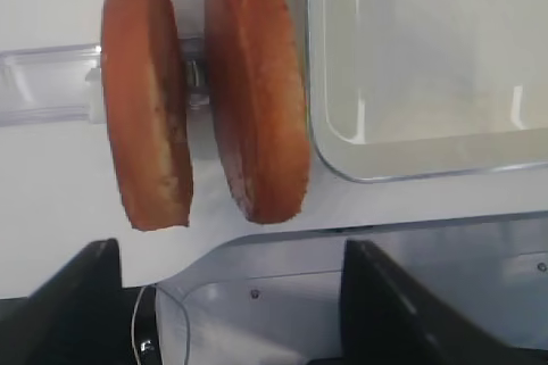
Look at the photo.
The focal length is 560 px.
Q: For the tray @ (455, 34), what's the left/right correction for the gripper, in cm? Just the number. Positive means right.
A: 10.7
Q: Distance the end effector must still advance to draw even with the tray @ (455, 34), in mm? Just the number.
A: 157
